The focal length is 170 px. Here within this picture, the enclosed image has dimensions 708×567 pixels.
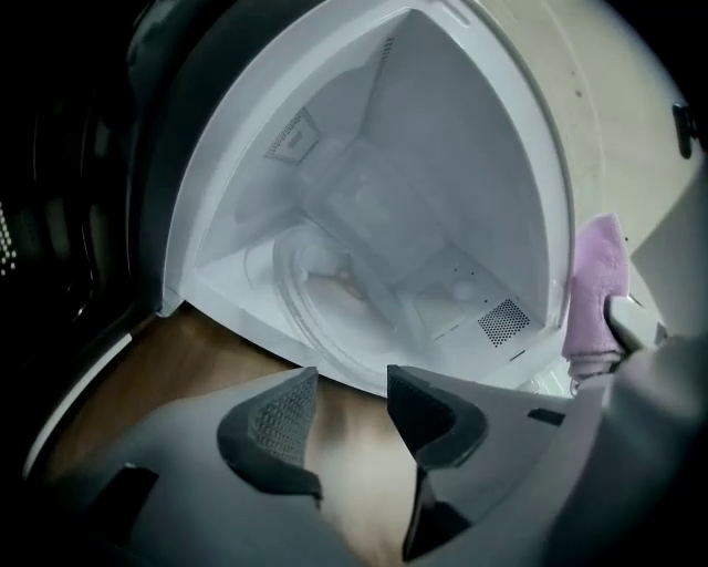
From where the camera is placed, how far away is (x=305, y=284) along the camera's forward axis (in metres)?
0.162

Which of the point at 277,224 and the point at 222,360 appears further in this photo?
the point at 277,224

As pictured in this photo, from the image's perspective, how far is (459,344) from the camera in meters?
0.207

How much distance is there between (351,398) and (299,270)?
6.10 inches

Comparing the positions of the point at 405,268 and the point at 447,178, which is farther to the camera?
the point at 405,268

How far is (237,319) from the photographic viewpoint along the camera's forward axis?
0.328ft

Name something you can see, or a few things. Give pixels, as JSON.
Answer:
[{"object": "white microwave", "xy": [443, 133]}, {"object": "round clear glass turntable plate", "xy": [331, 294]}]

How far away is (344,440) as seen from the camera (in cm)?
13.2

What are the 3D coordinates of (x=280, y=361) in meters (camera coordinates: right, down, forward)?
(-0.067, 0.069, 0.140)

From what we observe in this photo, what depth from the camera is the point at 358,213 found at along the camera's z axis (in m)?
0.315

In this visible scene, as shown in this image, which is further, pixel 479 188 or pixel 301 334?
pixel 479 188

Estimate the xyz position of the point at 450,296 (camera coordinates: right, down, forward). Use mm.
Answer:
(165, 16, 261)

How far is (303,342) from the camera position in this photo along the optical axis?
0.386ft

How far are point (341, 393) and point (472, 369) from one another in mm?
169

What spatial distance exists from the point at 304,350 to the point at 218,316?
0.223ft

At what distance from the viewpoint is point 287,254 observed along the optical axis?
0.171 meters

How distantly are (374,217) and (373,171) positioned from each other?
0.088 meters

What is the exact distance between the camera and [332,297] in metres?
0.183
